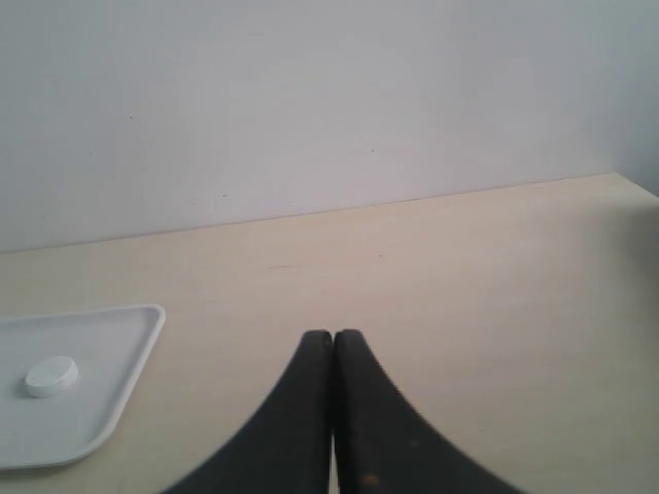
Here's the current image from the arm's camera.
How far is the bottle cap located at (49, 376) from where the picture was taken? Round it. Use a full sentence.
From where the picture was taken, the bottle cap located at (49, 376) is about 44 cm away.

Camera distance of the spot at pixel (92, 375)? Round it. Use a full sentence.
Measured from the camera, the spot at pixel (92, 375) is 45 cm away.

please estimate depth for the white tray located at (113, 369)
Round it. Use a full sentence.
From where the picture was taken, the white tray located at (113, 369) is about 45 cm away.

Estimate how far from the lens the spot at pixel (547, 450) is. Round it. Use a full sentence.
The spot at pixel (547, 450) appears at a camera distance of 33 cm.

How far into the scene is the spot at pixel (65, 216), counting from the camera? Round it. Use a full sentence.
The camera is separated from the spot at pixel (65, 216) by 71 cm.

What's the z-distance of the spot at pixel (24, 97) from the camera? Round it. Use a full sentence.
The distance between the lens and the spot at pixel (24, 97) is 63 cm.

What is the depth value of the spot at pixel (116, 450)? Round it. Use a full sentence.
Seen from the camera, the spot at pixel (116, 450) lies at a depth of 37 cm.

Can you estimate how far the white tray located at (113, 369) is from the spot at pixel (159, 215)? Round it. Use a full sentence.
From the spot at pixel (159, 215) to the white tray located at (113, 369) it is 30 cm.

